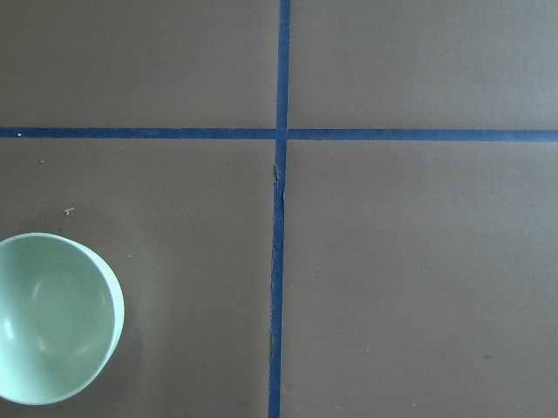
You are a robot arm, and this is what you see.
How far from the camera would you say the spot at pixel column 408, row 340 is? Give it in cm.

35.5 centimeters.

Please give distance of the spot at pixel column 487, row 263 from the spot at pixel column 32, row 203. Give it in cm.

42.2 centimeters.

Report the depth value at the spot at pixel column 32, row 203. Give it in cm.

38.3 centimeters.

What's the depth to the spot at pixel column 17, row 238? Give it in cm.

32.6 centimeters.

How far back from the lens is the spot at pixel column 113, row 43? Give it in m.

0.384 meters.

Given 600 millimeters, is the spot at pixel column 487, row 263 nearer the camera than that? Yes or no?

Yes.

